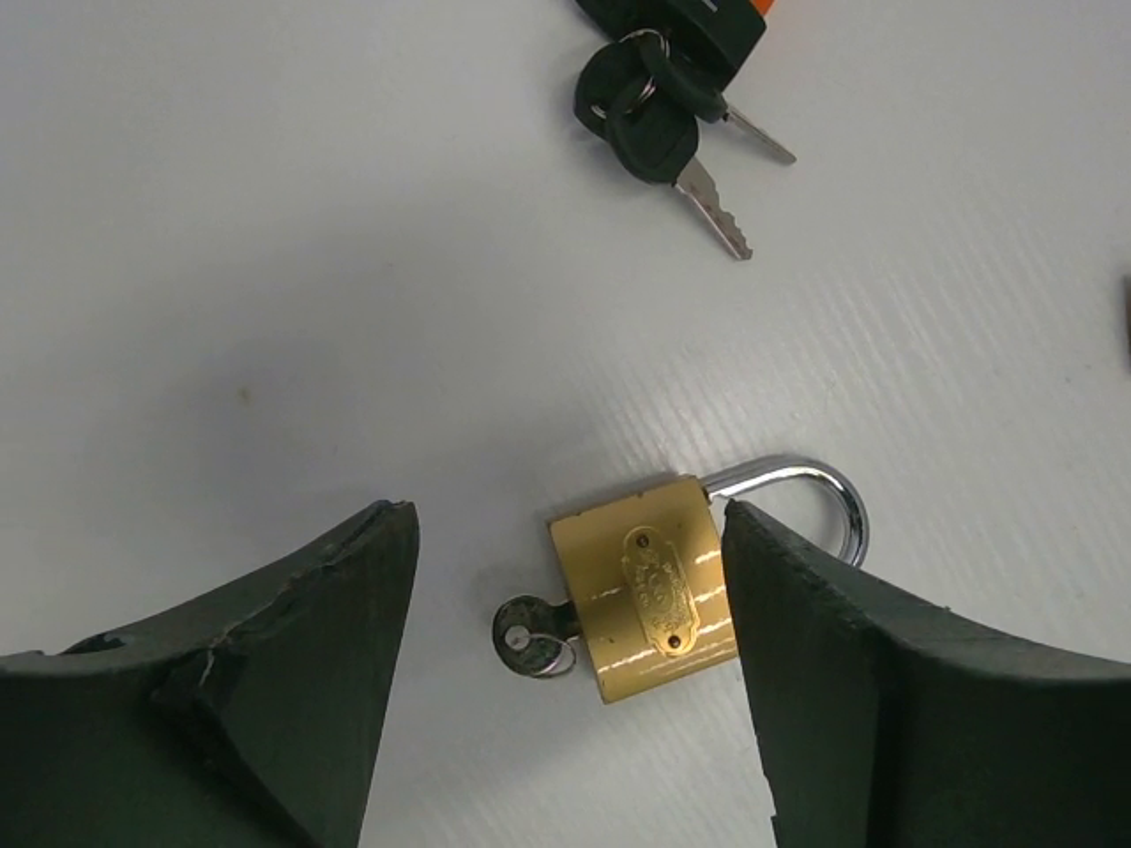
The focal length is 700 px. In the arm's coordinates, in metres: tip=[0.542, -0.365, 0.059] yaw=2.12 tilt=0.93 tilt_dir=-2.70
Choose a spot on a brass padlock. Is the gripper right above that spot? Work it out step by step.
Brass padlock: at (638, 555)
Spot straight below the gripper: (551, 505)
Offset right in the image ≈ 0.019 m
Offset up in the image ≈ -0.011 m
Image right, in the arm's axes = (cos(yaw), sin(yaw)) = (cos(2.12), sin(2.12)) = (-0.522, 0.853)
Image up, in the arm's axes = (-sin(yaw), cos(yaw)) = (-0.853, -0.522)
Move = offset right × image right + offset up × image up = 0.019 × (-0.522, 0.853) + (-0.011) × (-0.853, -0.522) = (-0.001, 0.022) m
Goal = tip + move = (0.542, -0.365) + (-0.001, 0.022) = (0.541, -0.343) m
Distance to move = √((-0.001)² + 0.022²) = 0.022 m
Lined up (within 0.02 m)? 0.022 ≥ 0.02, so no
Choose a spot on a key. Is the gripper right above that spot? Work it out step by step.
Key: at (677, 78)
Spot straight below the gripper: (551, 505)
Offset right in the image ≈ 0.024 m
Offset up in the image ≈ 0.099 m
Image right, in the arm's axes = (cos(yaw), sin(yaw)) = (cos(2.12), sin(2.12)) = (-0.522, 0.853)
Image up, in the arm's axes = (-sin(yaw), cos(yaw)) = (-0.853, -0.522)
Move = offset right × image right + offset up × image up = 0.024 × (-0.522, 0.853) + 0.099 × (-0.853, -0.522) = (-0.097, -0.031) m
Goal = tip + move = (0.542, -0.365) + (-0.097, -0.031) = (0.445, -0.396) m
Distance to move = √((-0.097)² + (-0.031)²) = 0.102 m
Lined up (within 0.02 m)? 0.102 ≥ 0.02, so no
